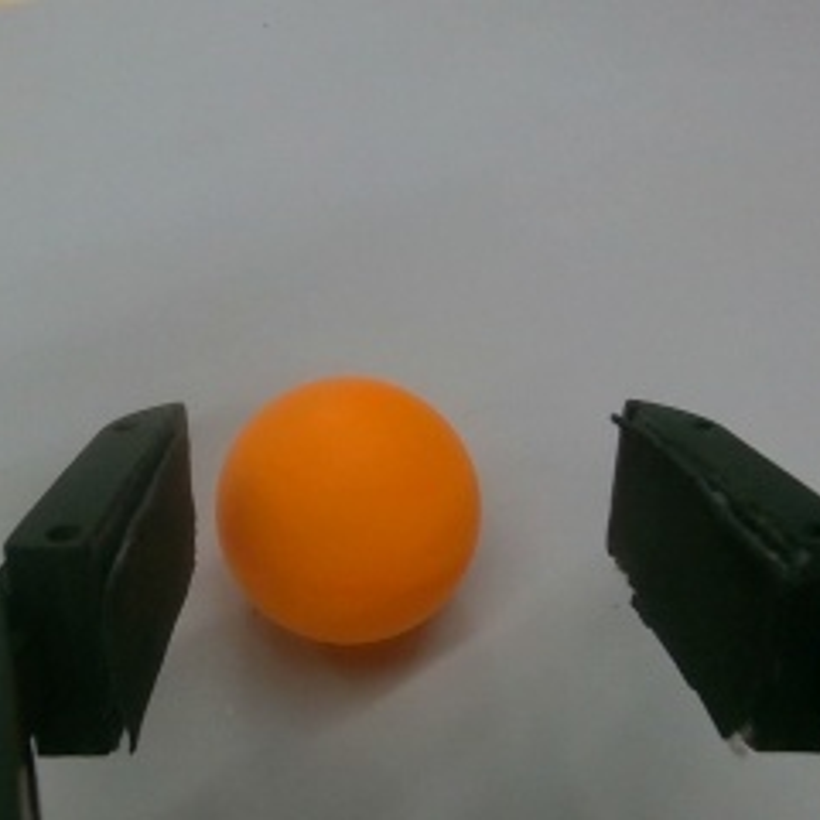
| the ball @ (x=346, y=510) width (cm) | 3.8 |
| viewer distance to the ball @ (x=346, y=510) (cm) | 9.9 |
